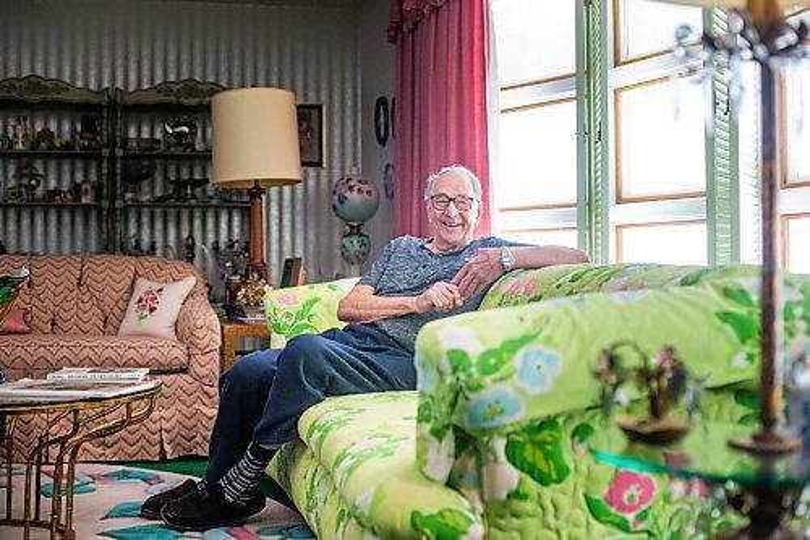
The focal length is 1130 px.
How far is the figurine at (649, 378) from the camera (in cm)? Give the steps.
Edge pixels: (599, 396), (699, 396)
Physical span ~ 12.6 cm
Span in the image = 699 - 599 = 100 px
Depth = focal length * physical span / span in the image = 1130 * 12.6 / 100 = 142.4 cm
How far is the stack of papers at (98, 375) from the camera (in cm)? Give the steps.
Edge pixels: (47, 374), (148, 374)
Physical span ~ 29.4 cm
Span in the image = 148 - 47 = 101 px
Depth = focal length * physical span / span in the image = 1130 * 29.4 / 101 = 328.9 cm
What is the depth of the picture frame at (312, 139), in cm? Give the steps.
Edge pixels: (311, 103), (310, 167)
Physical span ~ 40.1 cm
Span in the image = sqrt((311 - 310)**2 + (167 - 103)**2) = 64 px
Depth = focal length * physical span / span in the image = 1130 * 40.1 / 64 = 708.0 cm
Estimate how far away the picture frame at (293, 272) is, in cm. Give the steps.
Edge pixels: (292, 257), (292, 287)
Physical span ~ 14.7 cm
Span in the image = 287 - 257 = 30 px
Depth = focal length * physical span / span in the image = 1130 * 14.7 / 30 = 553.7 cm
